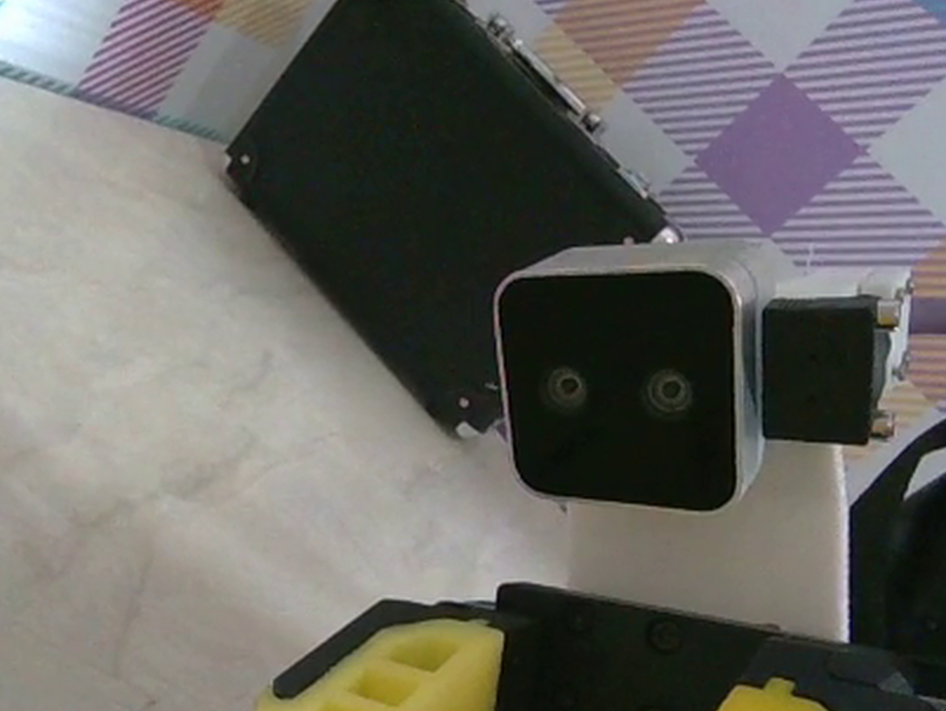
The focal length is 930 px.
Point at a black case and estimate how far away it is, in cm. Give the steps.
Position in the image: (417, 156)
Endpoints: (327, 295), (549, 74)
Span in pixels = sqrt((549 - 327)^2 + (295 - 74)^2) = 313 px
Real span ≈ 22.1 cm
Distance from the camera = focal length * real span / span in pixels = 930 * 22.1 / 313 = 65.7 cm
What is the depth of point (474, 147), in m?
0.631
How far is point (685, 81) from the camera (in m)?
0.729
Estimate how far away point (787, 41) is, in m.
0.689
